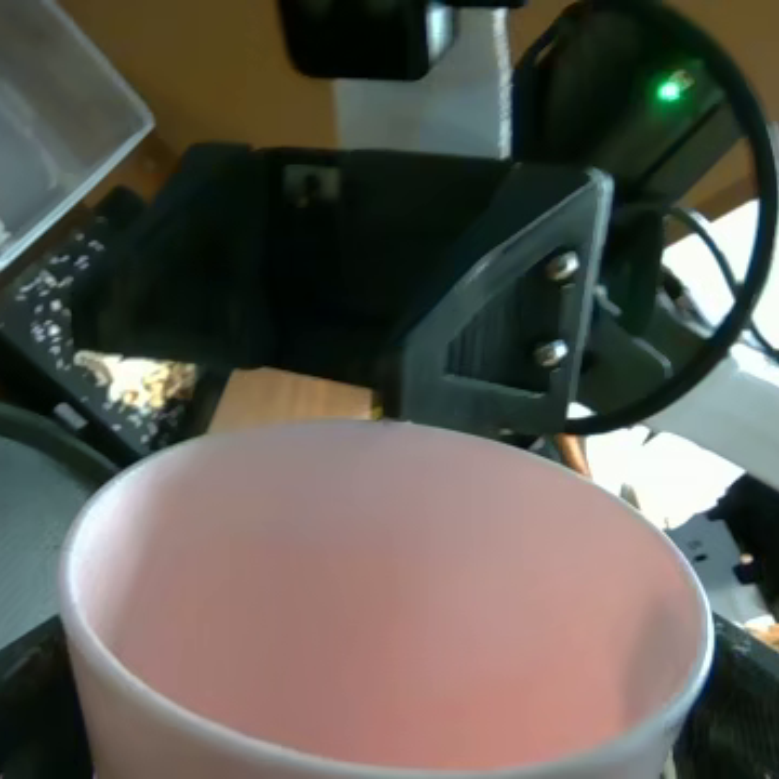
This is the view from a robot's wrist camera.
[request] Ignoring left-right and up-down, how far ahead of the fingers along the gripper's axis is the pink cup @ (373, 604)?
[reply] Approx. 2.0 cm.
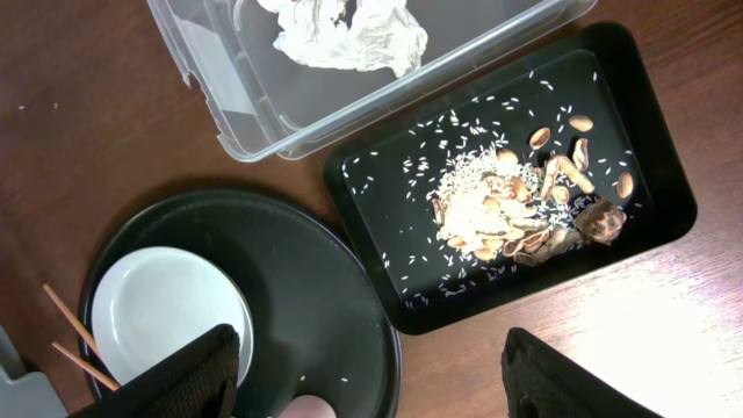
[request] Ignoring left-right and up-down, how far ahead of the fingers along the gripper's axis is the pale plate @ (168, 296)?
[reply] Approx. 26.3 cm.
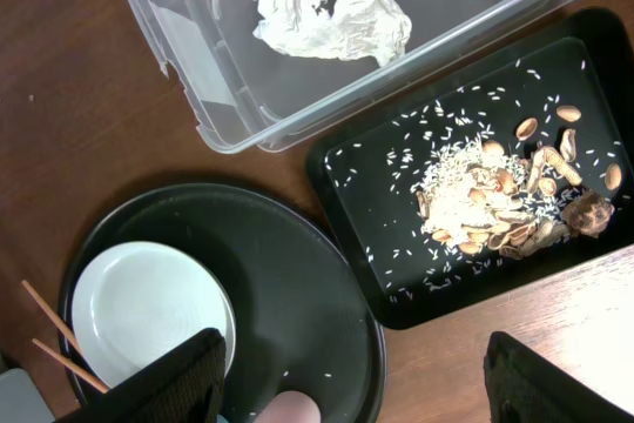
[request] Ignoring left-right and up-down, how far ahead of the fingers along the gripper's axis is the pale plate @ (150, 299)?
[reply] Approx. 26.3 cm.
